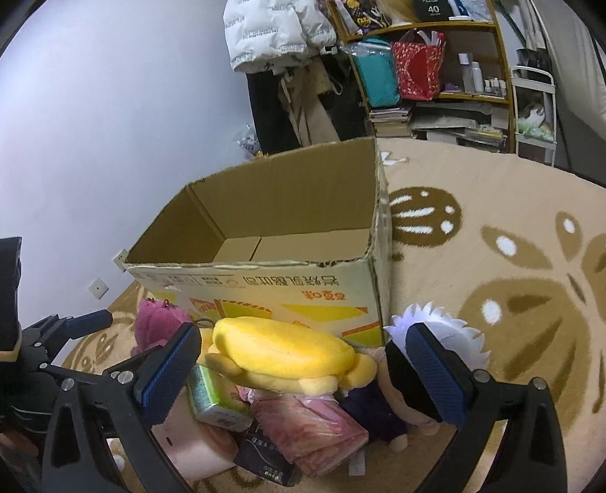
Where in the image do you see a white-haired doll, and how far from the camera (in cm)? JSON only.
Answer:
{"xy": [454, 327], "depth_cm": 12.0}

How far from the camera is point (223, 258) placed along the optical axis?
0.330 metres

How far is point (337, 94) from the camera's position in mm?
1036

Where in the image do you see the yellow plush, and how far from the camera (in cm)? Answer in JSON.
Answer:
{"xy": [281, 355], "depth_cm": 11.1}

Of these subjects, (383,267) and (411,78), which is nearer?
(383,267)

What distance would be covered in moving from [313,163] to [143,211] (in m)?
1.083

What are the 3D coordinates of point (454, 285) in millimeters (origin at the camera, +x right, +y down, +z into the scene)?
(136, 34, 185)

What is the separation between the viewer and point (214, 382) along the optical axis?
14.6 centimetres

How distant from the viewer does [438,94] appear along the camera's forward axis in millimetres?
729

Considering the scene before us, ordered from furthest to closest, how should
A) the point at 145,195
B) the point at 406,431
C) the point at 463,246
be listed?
1. the point at 145,195
2. the point at 463,246
3. the point at 406,431

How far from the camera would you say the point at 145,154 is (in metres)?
0.907

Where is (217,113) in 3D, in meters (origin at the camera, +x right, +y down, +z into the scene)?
(-0.444, -0.700, 1.078)

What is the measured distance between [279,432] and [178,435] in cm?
7.8

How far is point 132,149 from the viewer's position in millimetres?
852

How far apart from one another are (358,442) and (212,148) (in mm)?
1299

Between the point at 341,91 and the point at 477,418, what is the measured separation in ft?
4.266

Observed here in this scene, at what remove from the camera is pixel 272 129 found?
42.01 inches

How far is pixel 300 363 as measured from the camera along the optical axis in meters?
0.110

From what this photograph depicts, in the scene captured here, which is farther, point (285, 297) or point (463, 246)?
point (463, 246)
